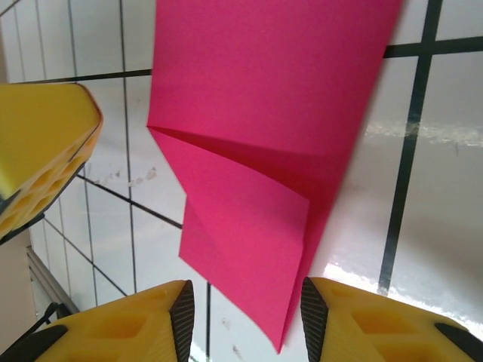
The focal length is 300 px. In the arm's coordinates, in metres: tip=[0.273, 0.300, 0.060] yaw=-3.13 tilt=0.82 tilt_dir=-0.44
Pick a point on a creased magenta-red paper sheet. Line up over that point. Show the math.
Creased magenta-red paper sheet: at (262, 86)
Spot straight below the gripper: (326, 251)
Error right in the picture: about -0.031 m
Error up in the picture: about 0.072 m
Picture right, in the arm's axes = (cos(yaw), sin(yaw)) = (cos(-3.13), sin(-3.13)) = (-1.000, -0.012)
Picture up, in the arm's axes = (-sin(yaw), cos(yaw)) = (0.012, -1.000)
Move = error right * picture right + error up * picture up = -0.031 * (-1.000, -0.012) + 0.072 * (0.012, -1.000) = (0.032, -0.072) m
New position = tip + move = (0.273, 0.300) + (0.032, -0.072) = (0.305, 0.228) m
Length of the move = sqrt(0.032^2 + (-0.072)^2) = 0.079 m
Already lined up (within 0.02 m)? 0.079 >= 0.02, so no
